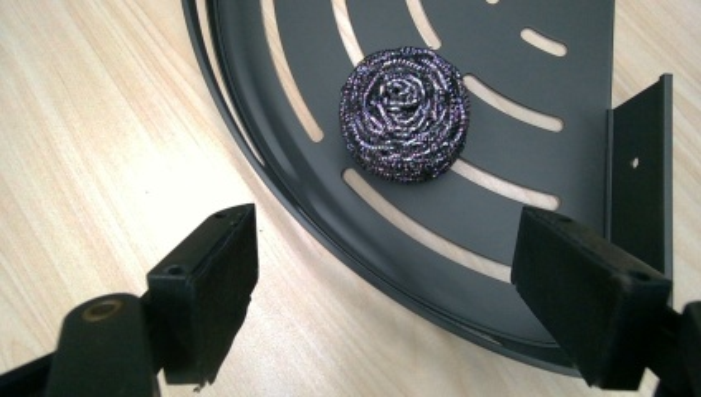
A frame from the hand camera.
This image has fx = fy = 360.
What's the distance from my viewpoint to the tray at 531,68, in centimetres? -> ~18.7 cm
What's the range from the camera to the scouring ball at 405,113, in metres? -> ~0.150 m
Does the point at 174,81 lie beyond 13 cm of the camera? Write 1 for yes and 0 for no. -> 1
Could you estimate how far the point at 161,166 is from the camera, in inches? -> ~7.8 in
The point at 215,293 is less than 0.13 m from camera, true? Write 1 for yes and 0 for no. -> 1
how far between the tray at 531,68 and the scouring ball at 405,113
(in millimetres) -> ~87 mm
